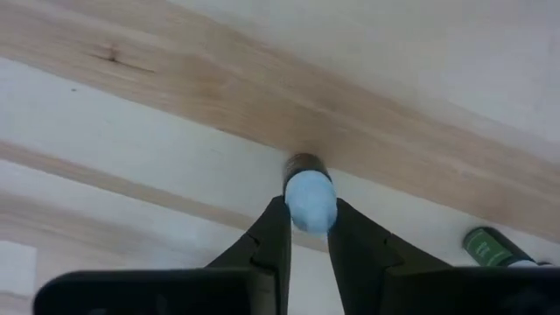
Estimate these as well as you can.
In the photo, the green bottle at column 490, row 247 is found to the right of the gripper.
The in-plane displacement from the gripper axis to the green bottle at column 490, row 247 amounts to 8.6 centimeters right and 2.8 centimeters down.
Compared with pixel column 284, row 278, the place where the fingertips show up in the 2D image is higher.
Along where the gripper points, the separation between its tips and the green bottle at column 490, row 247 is 1.2 centimeters.
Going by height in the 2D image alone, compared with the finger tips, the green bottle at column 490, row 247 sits lower.
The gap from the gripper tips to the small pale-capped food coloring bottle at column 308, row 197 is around 1.9 centimeters.
